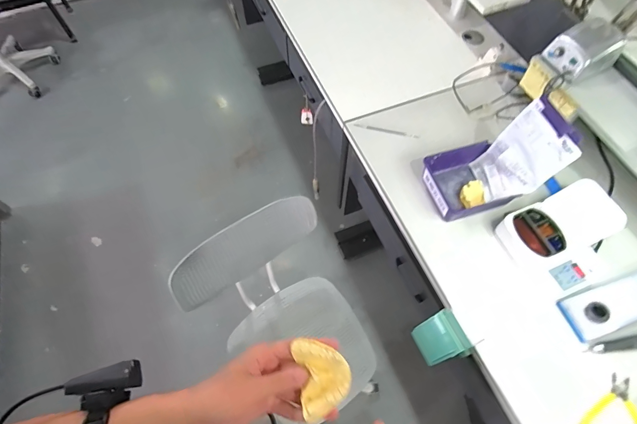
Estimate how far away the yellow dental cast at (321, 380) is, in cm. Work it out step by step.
Endpoints: (306, 338), (322, 421)
Real size ~ 8.4 cm
Size in the image = sqrt((322 - 306)**2 + (421 - 338)**2) = 85 px
Focal length ~ 360 px
Depth = focal length * real size / size in the image = 360 * 8.4 / 85 = 35.6 cm
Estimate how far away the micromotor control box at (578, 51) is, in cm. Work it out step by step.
Endpoints: (554, 70), (619, 29)
Real size ~ 17.4 cm
Size in the image = sqrt((619 - 554)**2 + (70 - 29)**2) = 77 px
Depth = focal length * real size / size in the image = 360 * 17.4 / 77 = 81.4 cm
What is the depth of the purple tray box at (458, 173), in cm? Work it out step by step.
Endpoints: (442, 219), (518, 195)
Real size ~ 18.1 cm
Size in the image = sqrt((518 - 442)**2 + (219 - 195)**2) = 80 px
Depth = focal length * real size / size in the image = 360 * 18.1 / 80 = 81.5 cm
